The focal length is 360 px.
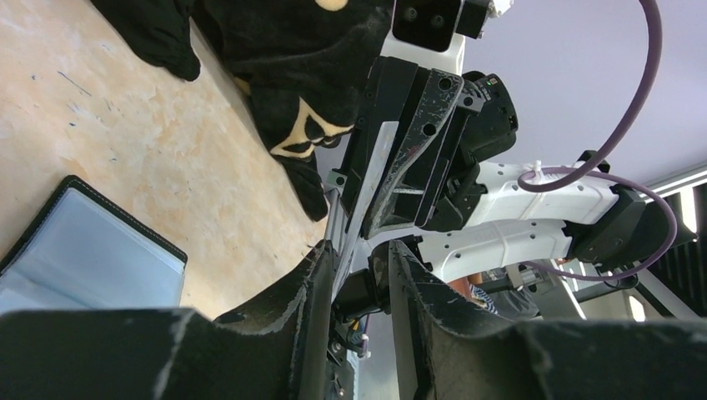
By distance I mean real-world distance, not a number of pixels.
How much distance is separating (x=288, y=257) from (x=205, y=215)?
149mm

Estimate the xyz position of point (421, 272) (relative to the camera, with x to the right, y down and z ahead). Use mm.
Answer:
(18, 21, 104)

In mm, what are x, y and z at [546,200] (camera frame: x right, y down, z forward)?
(207, 0, 396)

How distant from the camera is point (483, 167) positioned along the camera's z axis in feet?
1.255

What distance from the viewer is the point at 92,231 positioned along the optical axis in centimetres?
22.3

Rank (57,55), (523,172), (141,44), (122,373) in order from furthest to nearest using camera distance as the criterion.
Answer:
1. (523,172)
2. (141,44)
3. (57,55)
4. (122,373)

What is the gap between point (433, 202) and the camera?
0.250 meters

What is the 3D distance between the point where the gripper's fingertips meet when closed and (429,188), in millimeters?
109

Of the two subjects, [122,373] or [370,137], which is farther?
[370,137]

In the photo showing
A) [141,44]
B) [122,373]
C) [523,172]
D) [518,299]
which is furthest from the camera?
[518,299]

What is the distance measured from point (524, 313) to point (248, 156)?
2.947 ft

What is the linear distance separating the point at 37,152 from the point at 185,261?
0.121m

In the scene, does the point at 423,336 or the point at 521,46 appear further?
the point at 521,46

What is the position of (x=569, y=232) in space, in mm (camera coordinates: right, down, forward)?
(268, 42, 458)

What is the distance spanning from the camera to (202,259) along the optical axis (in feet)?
1.057

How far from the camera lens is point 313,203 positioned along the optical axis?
0.599m

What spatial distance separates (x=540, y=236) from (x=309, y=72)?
37.4 cm

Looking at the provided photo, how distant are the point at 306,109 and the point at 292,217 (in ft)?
0.524

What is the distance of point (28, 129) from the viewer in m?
0.222

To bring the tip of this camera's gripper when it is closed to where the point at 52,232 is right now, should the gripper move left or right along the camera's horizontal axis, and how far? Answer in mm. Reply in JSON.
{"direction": "left", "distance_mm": 173}

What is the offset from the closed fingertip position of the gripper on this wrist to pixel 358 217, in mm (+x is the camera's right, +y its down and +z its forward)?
(0, -11, 27)

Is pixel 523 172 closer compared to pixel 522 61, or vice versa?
pixel 523 172

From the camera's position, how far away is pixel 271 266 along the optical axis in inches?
16.77

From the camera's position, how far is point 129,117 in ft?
1.005

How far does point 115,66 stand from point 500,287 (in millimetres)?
952

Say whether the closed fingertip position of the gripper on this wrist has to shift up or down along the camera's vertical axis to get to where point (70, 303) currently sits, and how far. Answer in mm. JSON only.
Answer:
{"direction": "down", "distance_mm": 38}

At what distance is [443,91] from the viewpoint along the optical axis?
0.724ft
